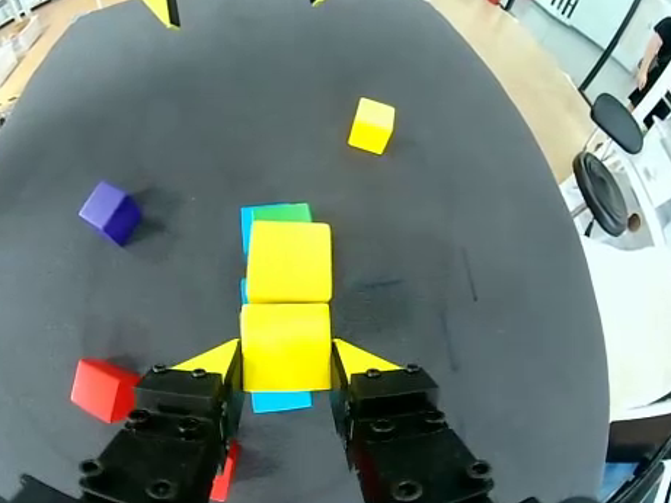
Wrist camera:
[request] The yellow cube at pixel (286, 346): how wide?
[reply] I'd put it at 0.028m.
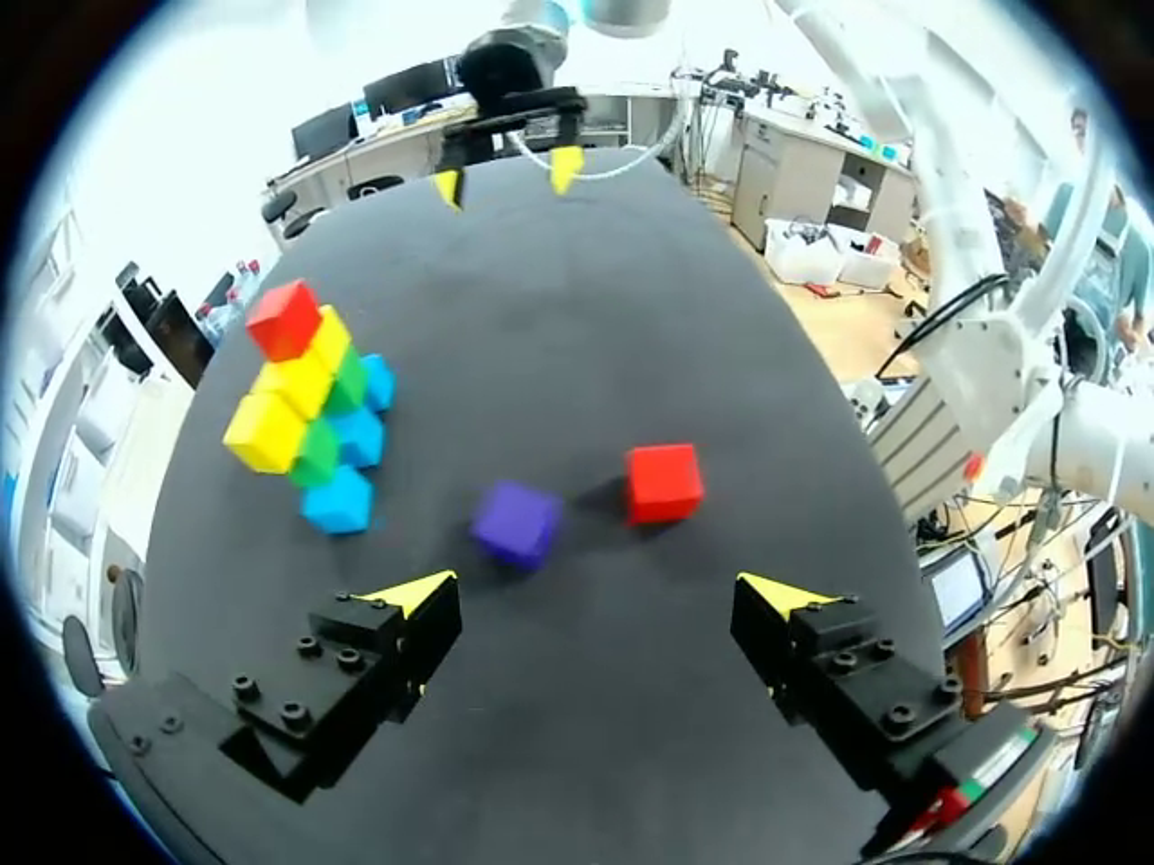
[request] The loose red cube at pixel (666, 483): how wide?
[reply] I'd put it at 0.036m.
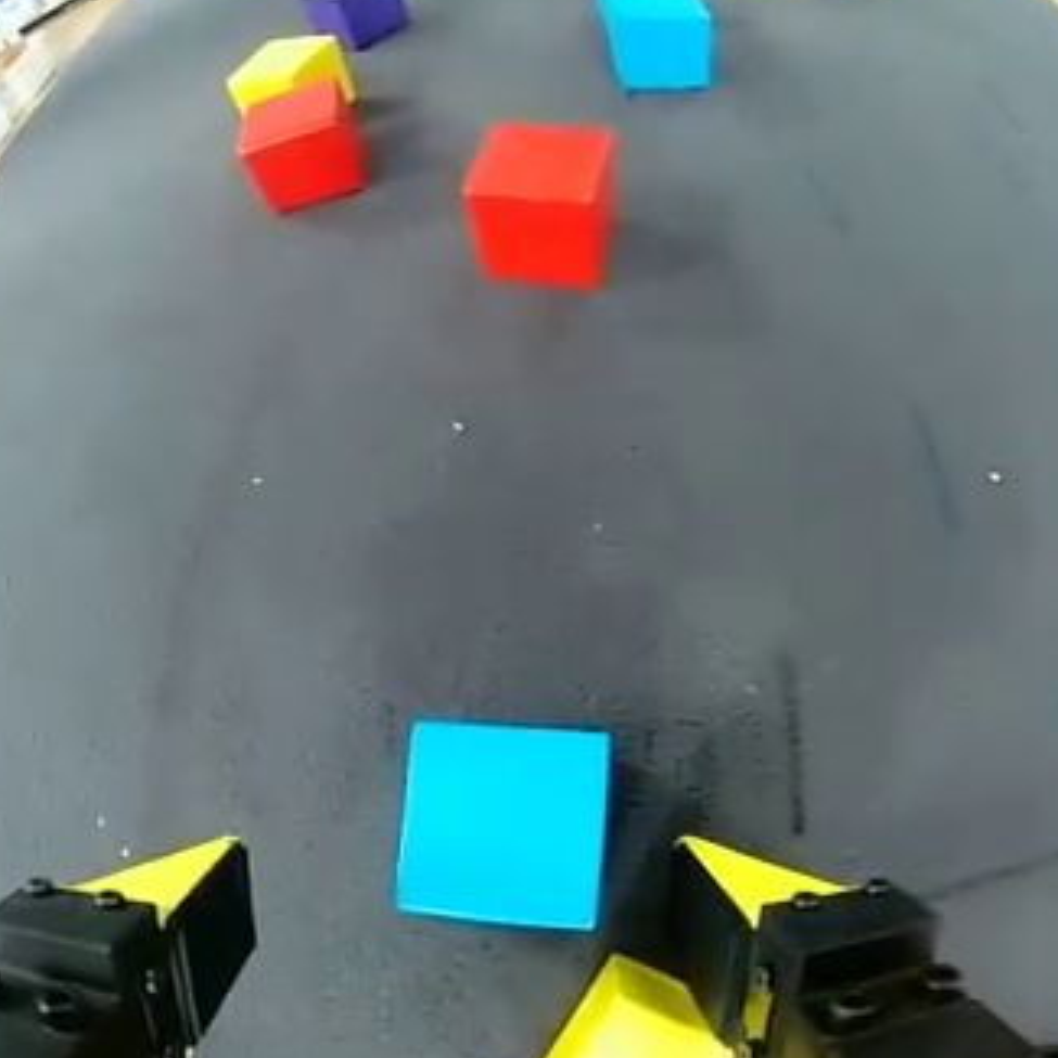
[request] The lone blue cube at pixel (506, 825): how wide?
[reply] I'd put it at 0.030m.
